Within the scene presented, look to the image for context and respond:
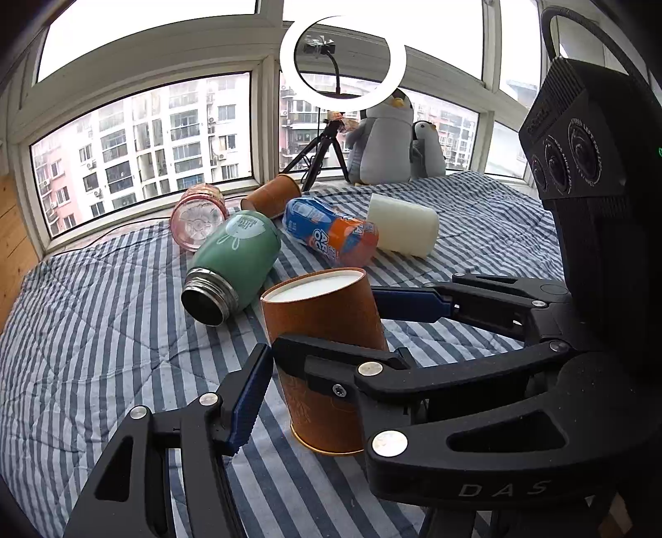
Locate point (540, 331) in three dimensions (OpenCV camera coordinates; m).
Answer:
(0.076, 0.018, 0.070)

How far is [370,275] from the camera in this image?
30.5 centimetres

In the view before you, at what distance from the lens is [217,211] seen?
0.31 m

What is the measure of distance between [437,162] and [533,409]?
0.80 m

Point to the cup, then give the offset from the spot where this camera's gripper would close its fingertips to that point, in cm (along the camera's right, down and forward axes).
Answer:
(327,331), offset (-0.2, -1.5, -2.9)

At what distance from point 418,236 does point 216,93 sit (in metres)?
0.56

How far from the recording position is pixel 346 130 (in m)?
0.52

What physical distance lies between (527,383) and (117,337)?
1.065 feet

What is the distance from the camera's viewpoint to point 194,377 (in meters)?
0.18

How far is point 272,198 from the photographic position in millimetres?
377

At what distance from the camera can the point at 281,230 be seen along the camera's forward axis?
39.0cm

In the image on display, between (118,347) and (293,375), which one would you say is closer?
(293,375)

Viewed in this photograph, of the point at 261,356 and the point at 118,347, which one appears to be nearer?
the point at 261,356

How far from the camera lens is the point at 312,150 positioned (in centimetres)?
55.0

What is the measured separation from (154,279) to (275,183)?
0.24m

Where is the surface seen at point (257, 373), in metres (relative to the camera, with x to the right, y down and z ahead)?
(-0.029, 0.035, 0.090)

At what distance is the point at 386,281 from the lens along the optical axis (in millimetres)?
299

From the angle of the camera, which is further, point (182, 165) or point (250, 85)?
point (182, 165)
